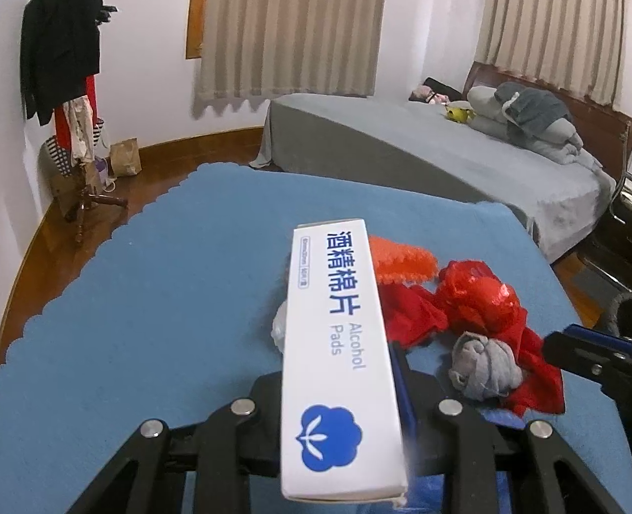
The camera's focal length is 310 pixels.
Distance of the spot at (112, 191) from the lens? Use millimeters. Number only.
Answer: 1696
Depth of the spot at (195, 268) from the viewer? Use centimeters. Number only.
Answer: 30.1
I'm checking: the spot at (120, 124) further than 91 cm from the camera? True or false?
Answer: True
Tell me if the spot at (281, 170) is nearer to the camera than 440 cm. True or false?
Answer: True
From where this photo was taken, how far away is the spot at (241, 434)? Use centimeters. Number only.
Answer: 6.8
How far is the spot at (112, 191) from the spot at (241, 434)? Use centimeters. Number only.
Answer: 217.9
